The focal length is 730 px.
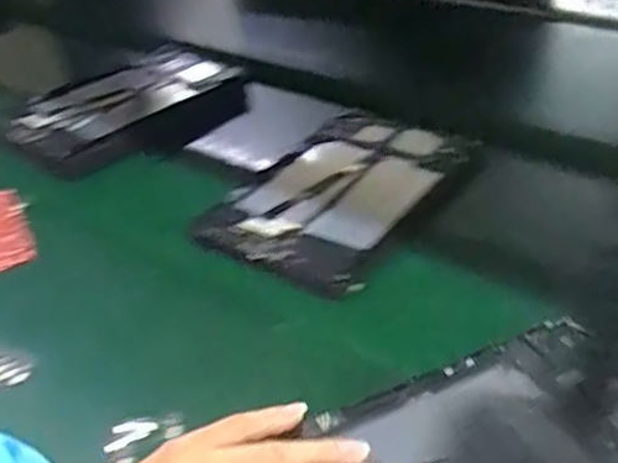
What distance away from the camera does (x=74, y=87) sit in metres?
0.841

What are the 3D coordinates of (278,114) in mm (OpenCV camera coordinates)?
(-34, -133, 826)

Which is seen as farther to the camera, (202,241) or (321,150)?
(321,150)

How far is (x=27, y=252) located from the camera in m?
0.609

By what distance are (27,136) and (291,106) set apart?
28.1 cm

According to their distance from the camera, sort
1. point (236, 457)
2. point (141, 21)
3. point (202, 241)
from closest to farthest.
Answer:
point (236, 457) < point (202, 241) < point (141, 21)

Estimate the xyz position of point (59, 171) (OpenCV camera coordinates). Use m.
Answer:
(-0.237, -0.058, 0.704)

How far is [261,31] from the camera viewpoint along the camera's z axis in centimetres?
123.8

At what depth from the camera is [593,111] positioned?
40.32 inches

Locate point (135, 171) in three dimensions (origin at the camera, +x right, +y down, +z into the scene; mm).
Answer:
(-166, -58, 708)

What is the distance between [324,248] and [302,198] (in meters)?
0.091

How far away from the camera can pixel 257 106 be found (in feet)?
2.707

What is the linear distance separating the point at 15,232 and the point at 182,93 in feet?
0.850

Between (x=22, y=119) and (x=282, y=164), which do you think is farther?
(x=22, y=119)

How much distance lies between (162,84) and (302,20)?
0.456 meters

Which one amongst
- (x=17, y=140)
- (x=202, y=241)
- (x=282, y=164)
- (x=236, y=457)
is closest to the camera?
(x=236, y=457)

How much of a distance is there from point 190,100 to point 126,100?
74 mm

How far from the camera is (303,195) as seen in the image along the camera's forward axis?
631mm

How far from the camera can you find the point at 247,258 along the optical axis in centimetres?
56.5

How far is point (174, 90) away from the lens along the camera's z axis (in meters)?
0.806

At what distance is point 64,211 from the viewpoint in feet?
2.140

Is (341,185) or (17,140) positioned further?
(17,140)

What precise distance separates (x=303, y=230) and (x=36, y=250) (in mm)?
220
